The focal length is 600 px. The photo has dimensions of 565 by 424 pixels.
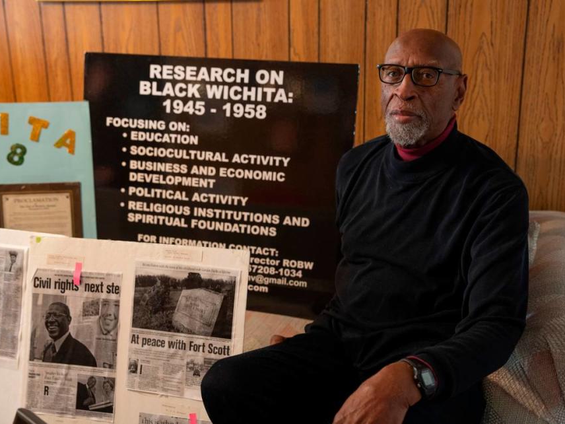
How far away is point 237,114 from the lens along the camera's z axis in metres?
1.98

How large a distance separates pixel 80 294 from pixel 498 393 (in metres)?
0.95

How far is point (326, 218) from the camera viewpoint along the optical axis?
1952 millimetres

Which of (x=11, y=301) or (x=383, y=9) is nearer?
(x=11, y=301)

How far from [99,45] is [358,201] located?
1280 millimetres

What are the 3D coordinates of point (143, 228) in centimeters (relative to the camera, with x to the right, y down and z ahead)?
(-50, 6, 215)

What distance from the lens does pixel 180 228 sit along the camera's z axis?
211 centimetres

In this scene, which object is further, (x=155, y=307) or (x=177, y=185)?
(x=177, y=185)

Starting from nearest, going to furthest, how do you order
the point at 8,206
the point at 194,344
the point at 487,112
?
the point at 194,344 < the point at 487,112 < the point at 8,206

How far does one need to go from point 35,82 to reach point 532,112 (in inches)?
71.6

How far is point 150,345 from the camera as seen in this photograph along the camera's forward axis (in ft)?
4.62

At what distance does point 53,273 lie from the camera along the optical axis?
1447mm

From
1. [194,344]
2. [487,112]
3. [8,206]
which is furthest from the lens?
[8,206]

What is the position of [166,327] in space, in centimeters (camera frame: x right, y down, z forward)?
(-27, 27, 140)

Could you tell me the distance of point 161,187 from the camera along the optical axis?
2106 mm

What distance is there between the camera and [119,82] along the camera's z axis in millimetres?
2070

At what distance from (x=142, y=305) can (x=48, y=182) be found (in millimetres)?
995

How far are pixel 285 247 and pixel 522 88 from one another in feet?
2.90

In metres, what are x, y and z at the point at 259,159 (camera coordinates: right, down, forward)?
(-0.08, -0.17, 1.99)

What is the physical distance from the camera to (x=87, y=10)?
2.21 meters

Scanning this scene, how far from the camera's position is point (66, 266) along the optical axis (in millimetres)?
1445

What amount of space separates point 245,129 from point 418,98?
755 mm
